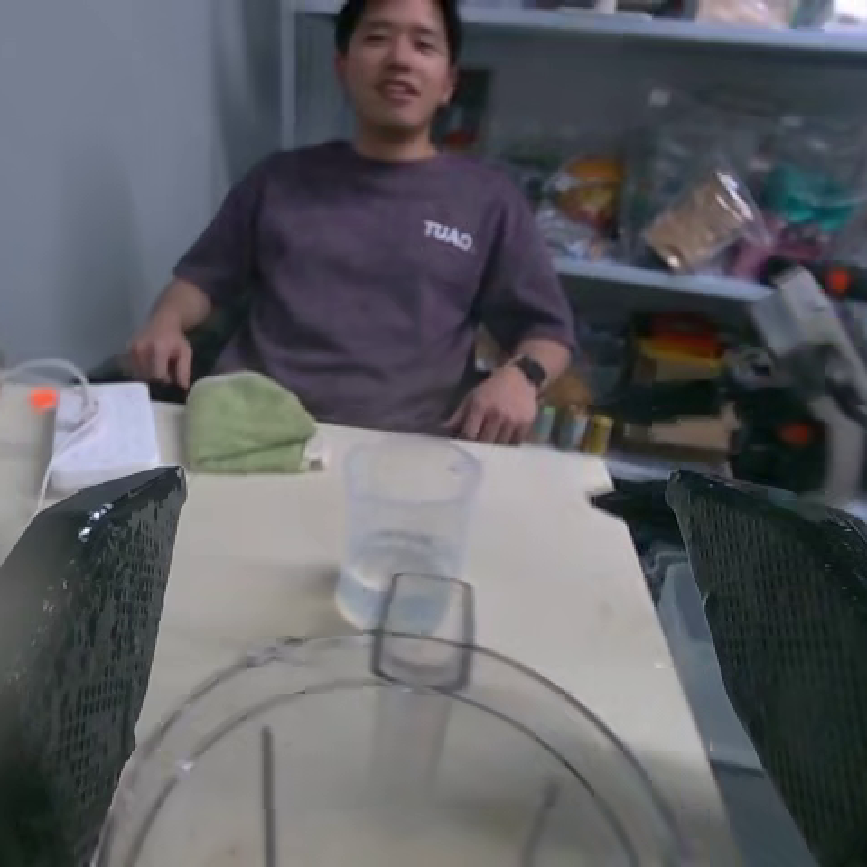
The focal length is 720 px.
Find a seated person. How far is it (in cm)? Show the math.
Pixel: (392, 271)
Endpoints: (256, 164), (573, 345)
Size in pixels = √((573 - 256)² + (345 - 164)²) = 365 px
Physical size ≈ 54.1 cm
Depth = focal length · physical size / size in pixels = 720 · 54.1 / 365 = 106.7 cm
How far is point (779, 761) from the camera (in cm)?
7.6
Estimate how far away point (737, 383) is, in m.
0.314
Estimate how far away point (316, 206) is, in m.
1.008
